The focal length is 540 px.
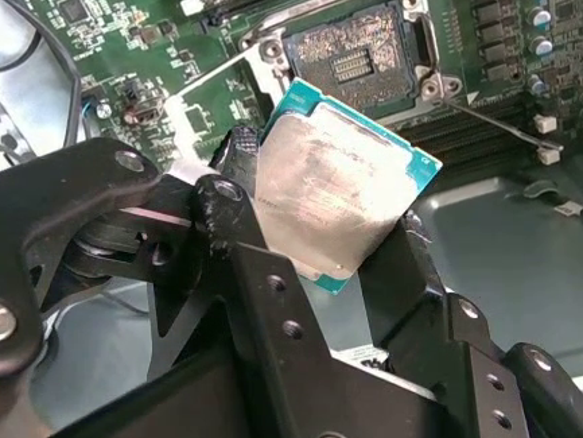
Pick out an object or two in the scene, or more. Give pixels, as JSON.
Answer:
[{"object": "thin wire", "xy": [519, 132]}]

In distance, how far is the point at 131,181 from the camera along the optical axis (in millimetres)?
98

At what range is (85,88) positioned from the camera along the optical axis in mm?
283

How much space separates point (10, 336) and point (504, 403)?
7.6 cm

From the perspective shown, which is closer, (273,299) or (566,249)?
(273,299)

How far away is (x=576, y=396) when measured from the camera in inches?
4.05

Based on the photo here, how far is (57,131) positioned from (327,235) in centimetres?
22.7

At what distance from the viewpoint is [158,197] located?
0.355 ft

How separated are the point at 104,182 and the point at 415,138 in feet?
0.759

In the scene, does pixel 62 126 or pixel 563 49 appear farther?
pixel 62 126

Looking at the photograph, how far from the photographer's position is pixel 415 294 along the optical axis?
0.127 meters

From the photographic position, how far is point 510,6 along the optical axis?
0.259 m

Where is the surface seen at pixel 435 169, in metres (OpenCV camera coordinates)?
(0.037, -0.013, 0.140)

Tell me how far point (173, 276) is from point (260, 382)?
4.5 centimetres

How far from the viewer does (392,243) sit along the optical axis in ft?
0.472

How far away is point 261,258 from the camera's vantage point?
9.2cm

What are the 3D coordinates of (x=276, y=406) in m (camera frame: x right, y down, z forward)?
(-0.002, 0.023, 0.065)

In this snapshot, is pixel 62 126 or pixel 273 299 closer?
pixel 273 299
